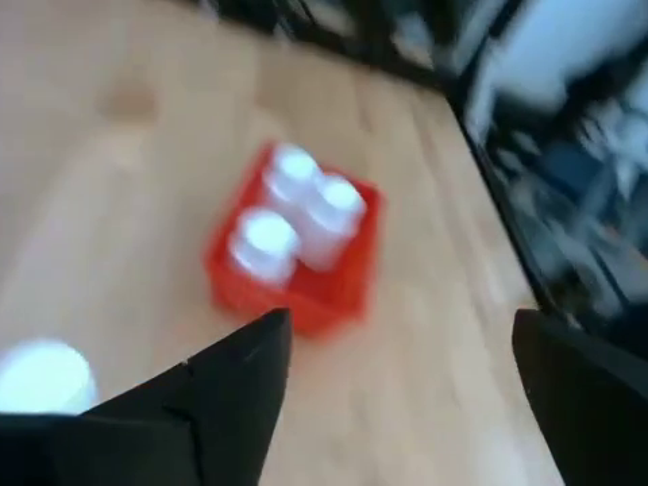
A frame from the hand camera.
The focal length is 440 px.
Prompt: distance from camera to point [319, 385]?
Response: 0.323 m

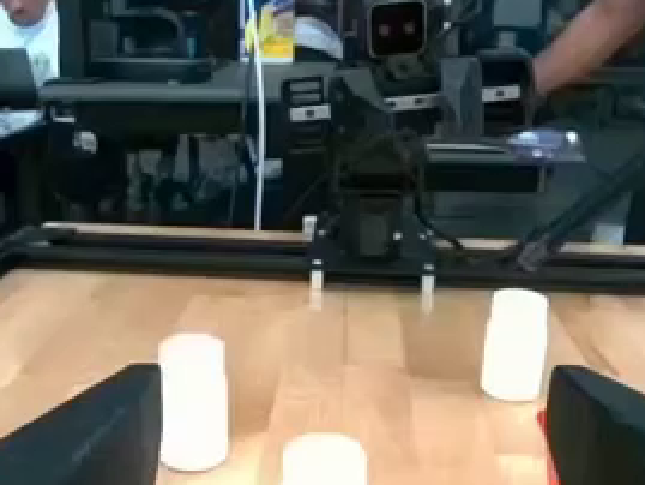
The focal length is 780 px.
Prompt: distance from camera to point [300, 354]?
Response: 0.629 m

